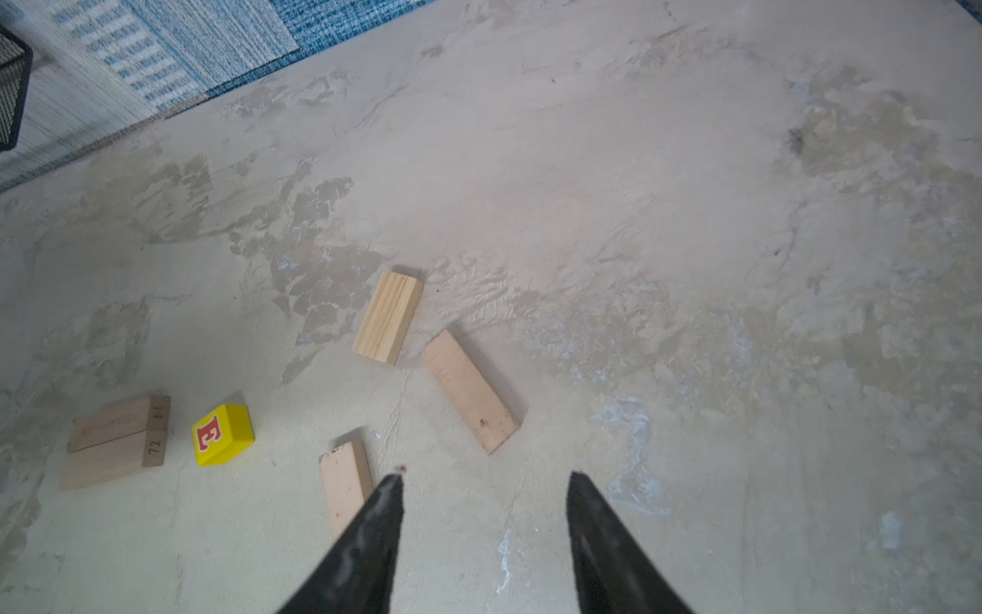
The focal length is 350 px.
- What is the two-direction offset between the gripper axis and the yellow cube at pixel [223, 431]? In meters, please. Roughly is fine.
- Left: 0.18 m / down: 0.09 m
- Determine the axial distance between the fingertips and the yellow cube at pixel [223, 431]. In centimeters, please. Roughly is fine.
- ~11 cm
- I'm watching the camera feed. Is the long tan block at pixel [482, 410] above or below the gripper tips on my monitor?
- Above
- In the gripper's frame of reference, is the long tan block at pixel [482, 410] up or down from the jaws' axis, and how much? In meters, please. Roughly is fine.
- Down: 0.06 m
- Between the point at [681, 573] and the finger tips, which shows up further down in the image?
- The point at [681, 573]
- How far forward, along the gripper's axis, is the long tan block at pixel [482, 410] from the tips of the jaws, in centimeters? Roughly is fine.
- ~10 cm
